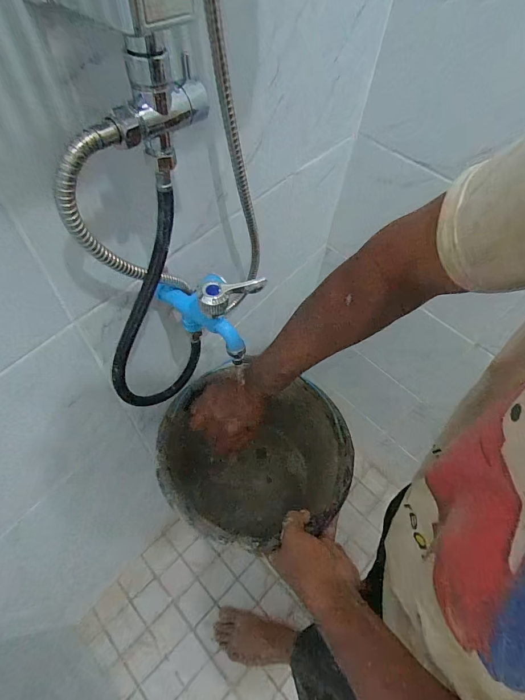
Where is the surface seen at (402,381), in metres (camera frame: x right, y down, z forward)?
(0.335, 0.074, 0.848)

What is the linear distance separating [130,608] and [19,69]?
105.2 cm

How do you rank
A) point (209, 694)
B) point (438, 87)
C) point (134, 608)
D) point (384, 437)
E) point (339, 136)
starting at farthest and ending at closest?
point (384, 437) → point (134, 608) → point (209, 694) → point (339, 136) → point (438, 87)

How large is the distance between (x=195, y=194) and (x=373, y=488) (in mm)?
986

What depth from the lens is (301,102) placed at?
477mm

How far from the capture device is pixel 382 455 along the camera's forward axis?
3.473 ft

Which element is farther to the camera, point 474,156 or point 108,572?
point 108,572

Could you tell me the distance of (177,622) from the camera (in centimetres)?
87.4

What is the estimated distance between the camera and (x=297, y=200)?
632 mm

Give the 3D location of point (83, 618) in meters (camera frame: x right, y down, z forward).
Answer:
(-0.414, 0.622, 0.822)

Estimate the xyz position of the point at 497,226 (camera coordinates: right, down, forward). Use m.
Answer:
(0.163, -0.086, 0.246)

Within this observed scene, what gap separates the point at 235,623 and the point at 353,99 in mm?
1126

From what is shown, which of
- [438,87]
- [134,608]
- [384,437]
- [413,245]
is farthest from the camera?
[384,437]

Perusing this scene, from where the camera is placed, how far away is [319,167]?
1.920 feet

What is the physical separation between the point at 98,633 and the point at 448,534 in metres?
0.91

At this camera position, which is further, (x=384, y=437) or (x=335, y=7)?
(x=384, y=437)

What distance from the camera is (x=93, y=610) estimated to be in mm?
841

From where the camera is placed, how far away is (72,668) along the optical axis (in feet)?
2.48

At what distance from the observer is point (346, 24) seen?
0.42 metres

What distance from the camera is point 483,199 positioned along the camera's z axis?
0.25 meters

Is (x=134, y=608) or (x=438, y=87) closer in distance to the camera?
(x=438, y=87)

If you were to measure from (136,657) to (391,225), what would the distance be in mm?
1043

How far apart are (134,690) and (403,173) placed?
1.18 m
